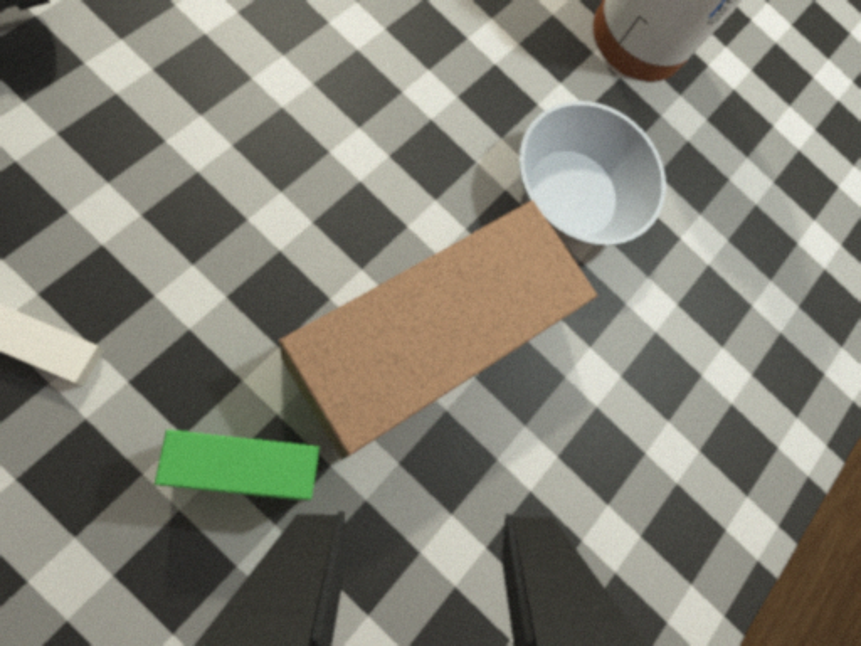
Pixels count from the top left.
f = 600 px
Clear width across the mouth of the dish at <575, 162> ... 73 mm
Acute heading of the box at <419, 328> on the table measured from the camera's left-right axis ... 33°
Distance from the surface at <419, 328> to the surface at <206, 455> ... 93 mm
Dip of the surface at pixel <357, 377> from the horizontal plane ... 0°
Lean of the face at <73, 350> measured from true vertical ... 90°
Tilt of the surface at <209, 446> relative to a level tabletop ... 0°
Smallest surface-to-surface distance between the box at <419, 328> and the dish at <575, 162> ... 7 mm
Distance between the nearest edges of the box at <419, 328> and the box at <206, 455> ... 7 mm
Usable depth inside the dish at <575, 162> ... 24 mm
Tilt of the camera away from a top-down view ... 19°
